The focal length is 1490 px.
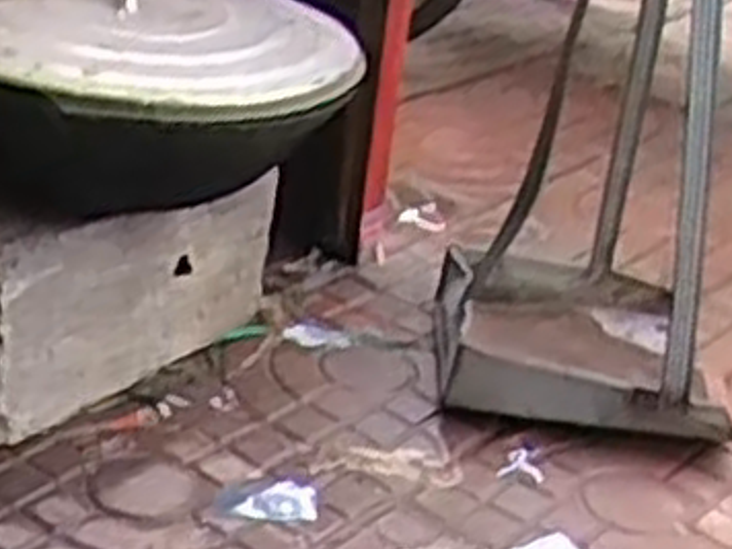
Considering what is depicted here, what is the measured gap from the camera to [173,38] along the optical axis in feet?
3.88

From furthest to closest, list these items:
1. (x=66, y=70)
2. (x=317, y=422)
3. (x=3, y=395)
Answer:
1. (x=317, y=422)
2. (x=3, y=395)
3. (x=66, y=70)

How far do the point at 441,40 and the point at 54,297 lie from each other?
1.46 metres

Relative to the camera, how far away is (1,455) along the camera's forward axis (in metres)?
1.27

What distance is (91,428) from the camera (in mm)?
1311

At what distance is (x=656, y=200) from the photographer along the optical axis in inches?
67.55

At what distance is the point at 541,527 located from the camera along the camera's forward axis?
4.250 feet

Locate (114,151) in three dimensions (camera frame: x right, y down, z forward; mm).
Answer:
(-190, -93, 1122)

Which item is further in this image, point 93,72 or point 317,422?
point 317,422

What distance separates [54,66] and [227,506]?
1.285 feet

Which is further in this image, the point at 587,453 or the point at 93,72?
the point at 587,453

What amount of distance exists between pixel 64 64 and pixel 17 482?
361 mm

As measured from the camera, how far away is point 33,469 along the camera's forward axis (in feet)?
4.11

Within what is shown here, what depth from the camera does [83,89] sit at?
42.71 inches

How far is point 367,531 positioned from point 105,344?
0.29 metres

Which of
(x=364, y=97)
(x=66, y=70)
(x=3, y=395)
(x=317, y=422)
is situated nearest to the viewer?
(x=66, y=70)

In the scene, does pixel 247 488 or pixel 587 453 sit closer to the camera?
pixel 247 488

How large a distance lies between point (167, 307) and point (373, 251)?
0.35 meters

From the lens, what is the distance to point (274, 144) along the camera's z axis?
4.078 ft

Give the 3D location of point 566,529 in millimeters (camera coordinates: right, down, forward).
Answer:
(176, 224, 1301)

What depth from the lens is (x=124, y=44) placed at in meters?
1.15

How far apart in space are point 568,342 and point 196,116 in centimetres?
62.4

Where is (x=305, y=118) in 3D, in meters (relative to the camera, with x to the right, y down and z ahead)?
(-0.050, -0.129, 1.235)
